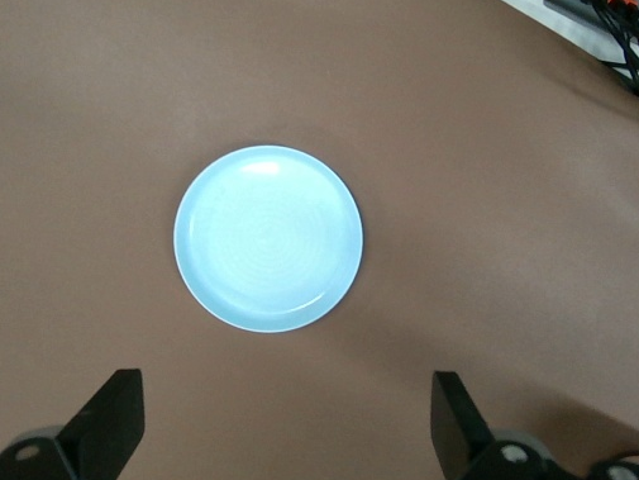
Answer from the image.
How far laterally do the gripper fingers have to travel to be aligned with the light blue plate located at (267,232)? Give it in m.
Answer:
Roughly 0.041 metres left for the light blue plate located at (267,232).
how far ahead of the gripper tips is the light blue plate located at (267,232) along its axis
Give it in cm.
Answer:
33.3 centimetres forward.
